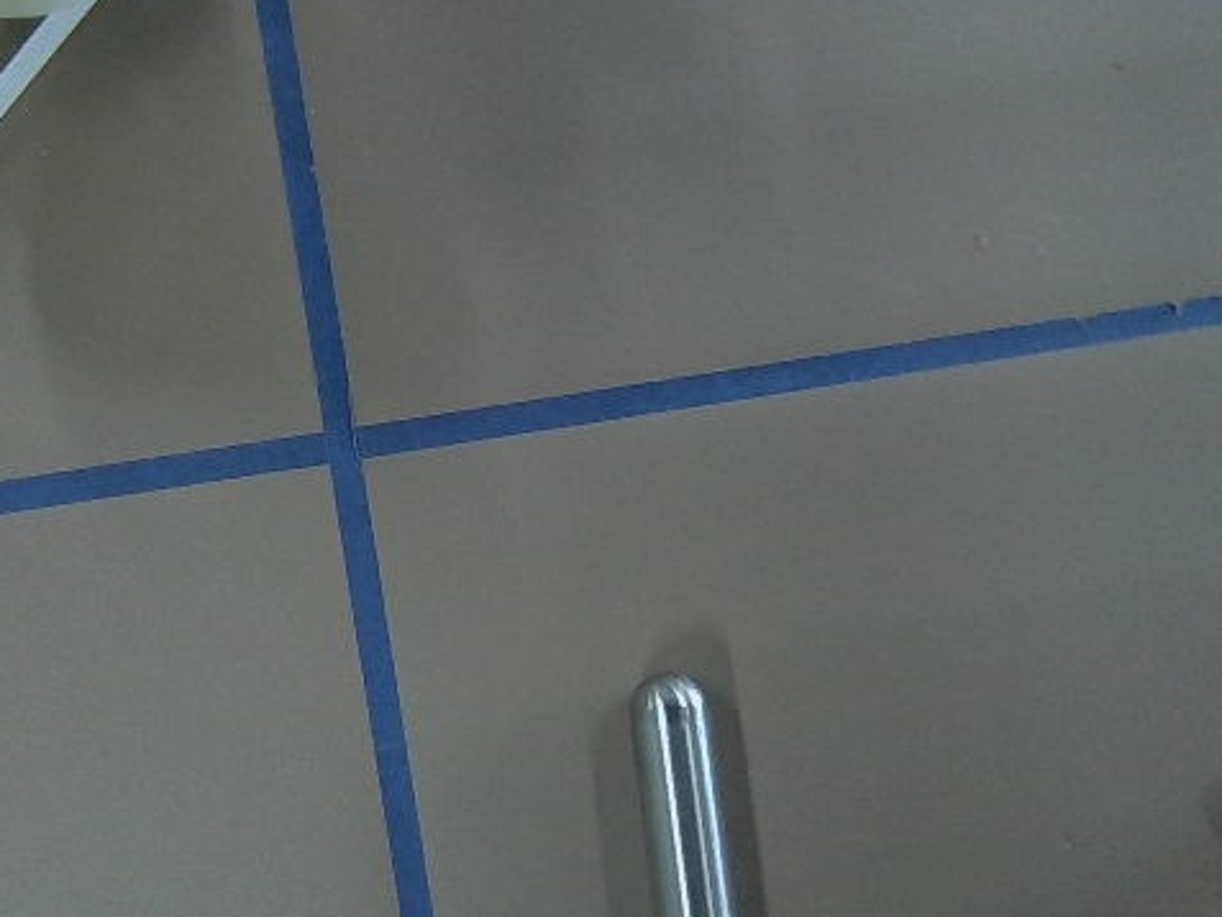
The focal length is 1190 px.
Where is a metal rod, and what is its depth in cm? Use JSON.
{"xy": [667, 708], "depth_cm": 35.5}
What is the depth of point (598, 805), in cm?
36.8
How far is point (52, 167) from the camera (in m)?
0.354
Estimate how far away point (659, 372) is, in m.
0.367
